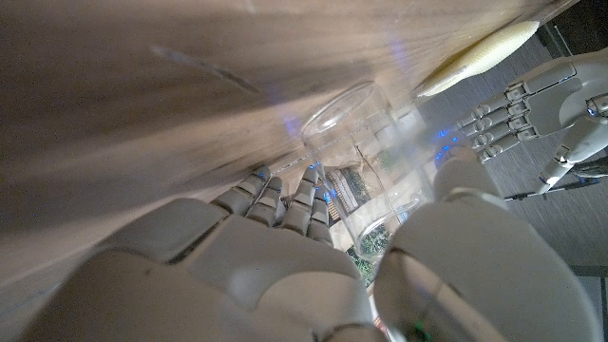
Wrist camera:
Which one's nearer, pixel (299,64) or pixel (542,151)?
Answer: pixel (299,64)
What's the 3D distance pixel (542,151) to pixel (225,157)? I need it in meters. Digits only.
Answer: 2.21
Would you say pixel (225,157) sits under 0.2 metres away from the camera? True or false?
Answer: true
